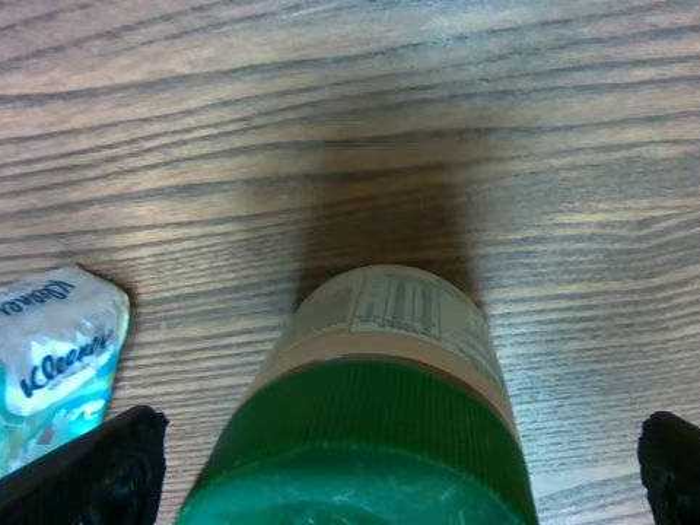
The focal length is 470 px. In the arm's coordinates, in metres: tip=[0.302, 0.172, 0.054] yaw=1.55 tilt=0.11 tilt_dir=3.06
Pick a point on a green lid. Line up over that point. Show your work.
Green lid: at (375, 423)
Spot straight below the gripper: (413, 308)
Error right in the picture ≈ -0.006 m
Error up in the picture ≈ 0.014 m (measured in the arm's xy plane; from this camera angle, the point appears below the landing spot)
Picture right, in the arm's axes = (cos(yaw), sin(yaw)) = (cos(1.55), sin(1.55)) = (0.021, 1.000)
Picture up, in the arm's axes = (-sin(yaw), cos(yaw)) = (-1.000, 0.021)
Move = error right × picture right + error up × picture up = -0.006 × (0.021, 1.000) + 0.014 × (-1.000, 0.021) = (-0.014, -0.006) m
Target = tip + move = (0.302, 0.172) + (-0.014, -0.006) = (0.288, 0.166) m
Length of the move = √((-0.014)² + (-0.006)²) = 0.015 m
Already lined up (within 0.02 m)? 0.015 < 0.02, so yes
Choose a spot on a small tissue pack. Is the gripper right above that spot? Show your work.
Small tissue pack: at (25, 363)
Spot straight below the gripper: (413, 308)
Error right in the picture ≈ -0.094 m
Error up in the picture ≈ 0.002 m
Picture right, in the arm's axes = (cos(yaw), sin(yaw)) = (cos(1.55), sin(1.55)) = (0.021, 1.000)
Picture up, in the arm's axes = (-sin(yaw), cos(yaw)) = (-1.000, 0.021)
Move = error right × picture right + error up × picture up = -0.094 × (0.021, 1.000) + 0.002 × (-1.000, 0.021) = (-0.004, -0.094) m
Target = tip + move = (0.302, 0.172) + (-0.004, -0.094) = (0.298, 0.078) m
Length of the move = √((-0.004)² + (-0.094)²) = 0.094 m
Lined up (within 0.02 m)? 0.094 ≥ 0.02, so no
